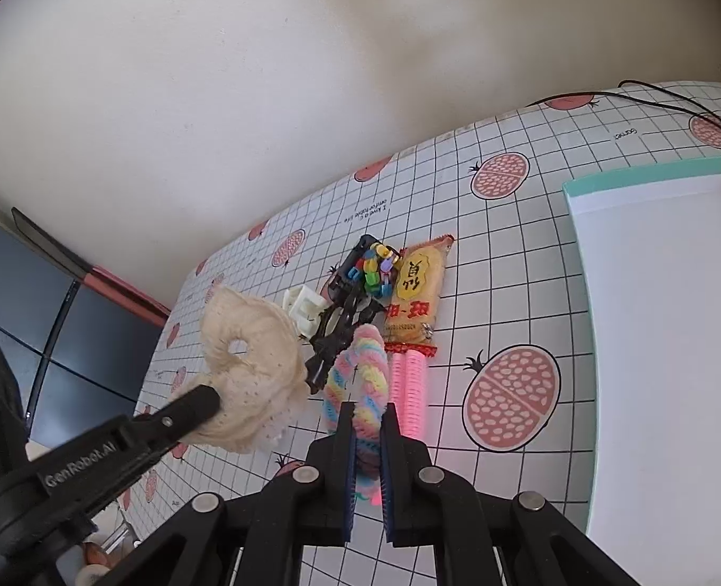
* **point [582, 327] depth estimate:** 17 cm
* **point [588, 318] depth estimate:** 17 cm
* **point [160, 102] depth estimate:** 48 cm
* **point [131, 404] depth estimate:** 126 cm
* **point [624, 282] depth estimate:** 16 cm
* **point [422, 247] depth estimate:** 27 cm
